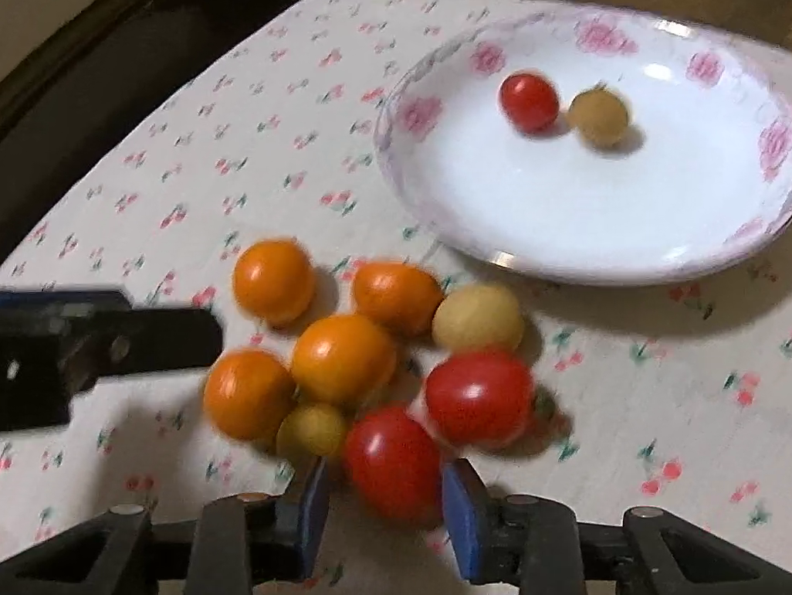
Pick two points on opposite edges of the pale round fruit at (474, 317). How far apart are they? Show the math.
Actual size ~ 3.2 cm
Edges: (433, 318), (525, 317)
Size in pixels = sqrt((525 - 433)**2 + (318 - 317)**2) = 92 px
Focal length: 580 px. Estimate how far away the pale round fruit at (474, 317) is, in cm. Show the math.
Distance = focal length * actual size / size in pixels = 580 * 3.2 / 92 = 20.2 cm
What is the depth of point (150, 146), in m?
0.342
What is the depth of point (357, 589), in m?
0.173
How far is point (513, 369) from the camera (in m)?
0.172
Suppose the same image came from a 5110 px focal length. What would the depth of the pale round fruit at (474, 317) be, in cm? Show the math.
Distance = focal length * actual size / size in pixels = 5110 * 3.2 / 92 = 177.7 cm
